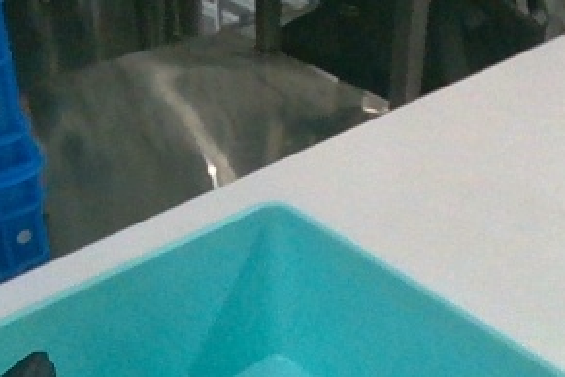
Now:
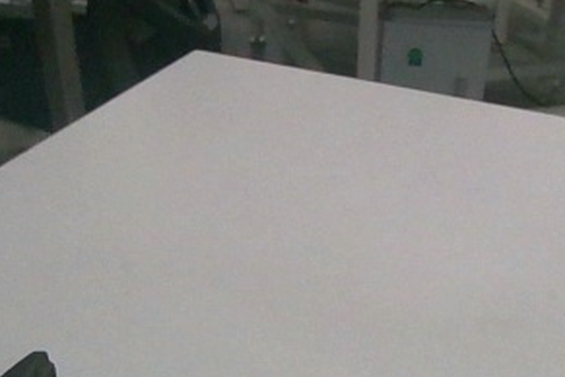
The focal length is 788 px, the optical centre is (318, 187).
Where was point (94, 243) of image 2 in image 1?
[490, 182]
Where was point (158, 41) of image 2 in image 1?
[487, 29]
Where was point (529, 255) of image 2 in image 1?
out of view
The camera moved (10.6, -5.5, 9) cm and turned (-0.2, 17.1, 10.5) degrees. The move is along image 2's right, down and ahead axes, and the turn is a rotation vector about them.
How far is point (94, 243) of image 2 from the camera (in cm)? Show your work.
Same point in image 1: (490, 182)
Lens distortion: small
Corrected for the turn = (490, 182) rotated by (0.2, -17.1, -10.5) degrees = (249, 170)
Shift in x = 249 - 94 = 155 px
Pixels from centre = 249 - 318 = -69 px
Depth = (focal length * move right - pixels from centre * move ahead) / shift = (788 * 10.6 - (-69) * 9) / 155 = (8352.8 - (-621)) / 155 = 8973.8 / 155 = 57.9 cm
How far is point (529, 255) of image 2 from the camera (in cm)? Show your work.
Same point in image 1: out of view, so can't triangulate
Depth ≈ 55.8 cm
